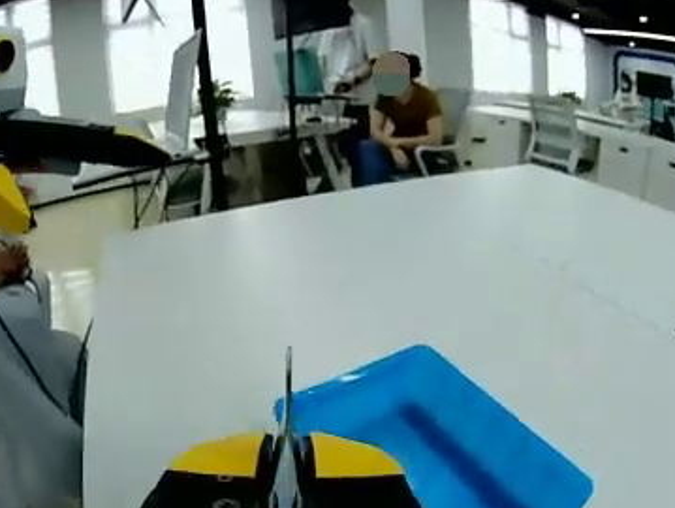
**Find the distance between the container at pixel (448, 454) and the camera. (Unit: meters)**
0.24

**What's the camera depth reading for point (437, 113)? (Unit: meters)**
1.99

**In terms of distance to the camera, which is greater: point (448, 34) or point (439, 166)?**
point (448, 34)

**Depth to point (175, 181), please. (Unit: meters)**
2.13

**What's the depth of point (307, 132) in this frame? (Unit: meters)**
2.10

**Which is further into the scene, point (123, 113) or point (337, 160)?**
point (123, 113)

